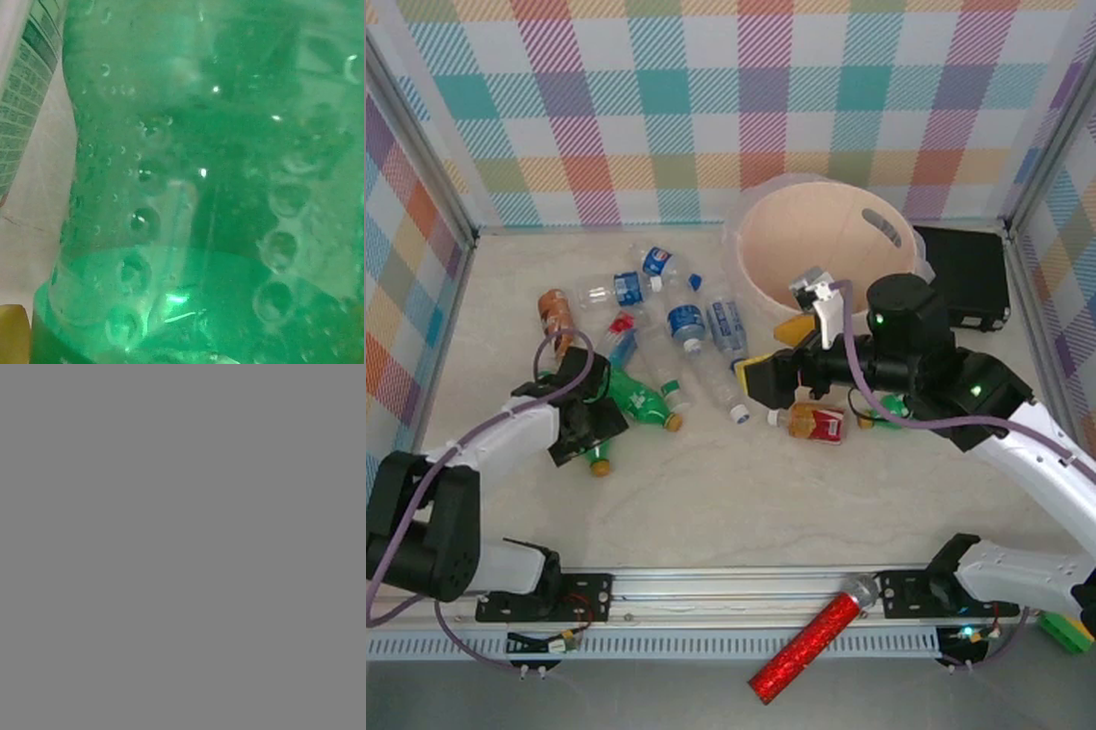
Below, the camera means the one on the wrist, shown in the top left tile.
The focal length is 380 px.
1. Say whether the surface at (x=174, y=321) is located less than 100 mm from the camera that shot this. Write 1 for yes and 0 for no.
1
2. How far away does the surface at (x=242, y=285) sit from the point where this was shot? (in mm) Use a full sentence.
The surface at (x=242, y=285) appears at a camera distance of 64 mm.
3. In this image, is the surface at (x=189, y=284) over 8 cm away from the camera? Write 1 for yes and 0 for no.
0
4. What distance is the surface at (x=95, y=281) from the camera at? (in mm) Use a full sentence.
The surface at (x=95, y=281) appears at a camera distance of 64 mm.
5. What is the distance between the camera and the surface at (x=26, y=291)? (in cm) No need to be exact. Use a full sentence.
The surface at (x=26, y=291) has a depth from the camera of 10 cm.
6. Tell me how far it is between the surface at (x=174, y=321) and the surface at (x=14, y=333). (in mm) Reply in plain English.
Straight-line distance, the surface at (x=174, y=321) to the surface at (x=14, y=333): 46 mm.
